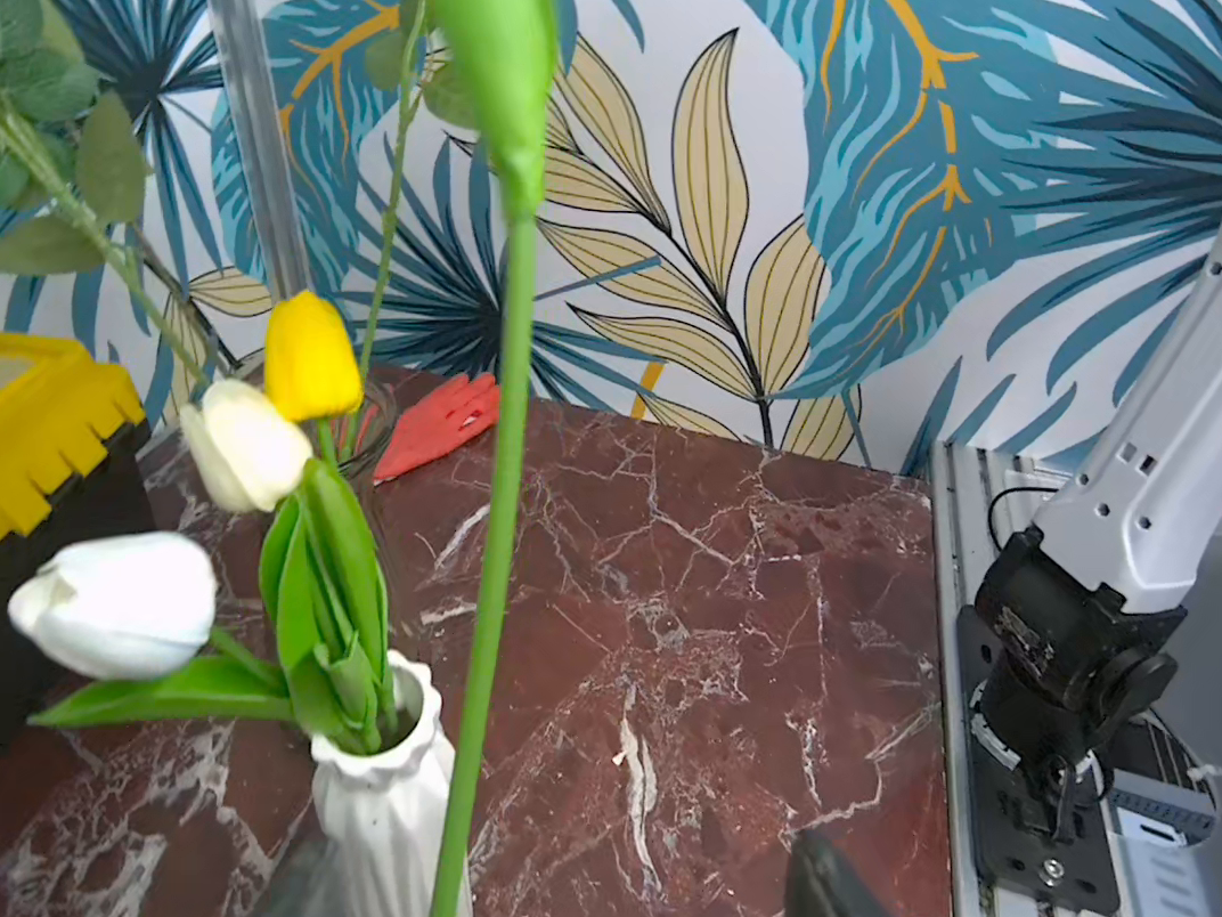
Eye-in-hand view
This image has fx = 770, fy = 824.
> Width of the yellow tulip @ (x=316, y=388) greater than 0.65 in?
Yes
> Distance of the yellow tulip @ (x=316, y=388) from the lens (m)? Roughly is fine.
0.27 m
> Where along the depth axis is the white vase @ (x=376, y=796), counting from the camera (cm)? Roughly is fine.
30 cm
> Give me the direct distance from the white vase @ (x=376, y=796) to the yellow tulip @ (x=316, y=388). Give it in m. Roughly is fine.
0.15 m
